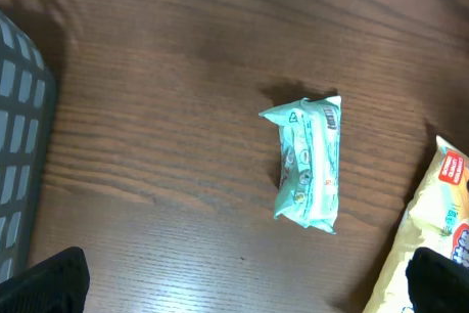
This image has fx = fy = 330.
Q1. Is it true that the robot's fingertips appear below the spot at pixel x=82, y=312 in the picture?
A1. No.

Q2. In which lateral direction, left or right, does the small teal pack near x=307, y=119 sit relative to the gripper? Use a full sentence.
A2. Relative to the end effector, the small teal pack near x=307, y=119 falls on the right.

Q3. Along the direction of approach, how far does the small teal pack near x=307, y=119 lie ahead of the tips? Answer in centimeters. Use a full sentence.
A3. Moving straight along its axis, the tool tip reaches the level of the small teal pack near x=307, y=119 after 19.3 cm.

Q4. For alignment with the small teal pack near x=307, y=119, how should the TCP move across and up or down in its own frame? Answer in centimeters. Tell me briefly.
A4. You'd move 5.3 cm right and 2.8 cm down.

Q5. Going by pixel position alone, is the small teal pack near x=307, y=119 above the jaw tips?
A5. Yes.

